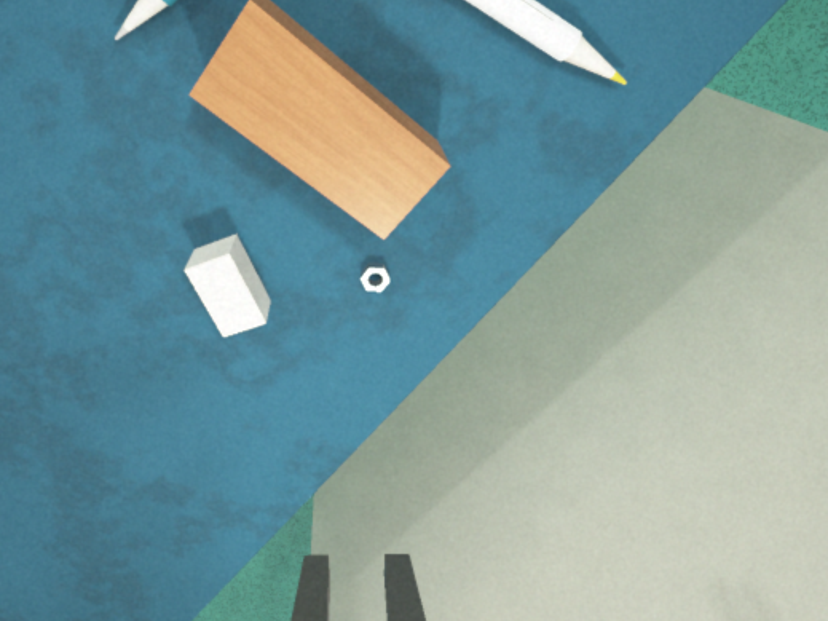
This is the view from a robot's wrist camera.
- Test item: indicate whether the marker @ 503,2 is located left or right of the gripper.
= right
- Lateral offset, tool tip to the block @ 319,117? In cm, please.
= 1.3 to the left
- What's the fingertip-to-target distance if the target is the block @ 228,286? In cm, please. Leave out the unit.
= 26.5
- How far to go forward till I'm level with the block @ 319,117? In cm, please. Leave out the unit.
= 22.6
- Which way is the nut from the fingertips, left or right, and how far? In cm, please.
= 1.7 to the right
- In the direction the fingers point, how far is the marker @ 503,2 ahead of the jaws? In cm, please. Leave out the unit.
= 25.9
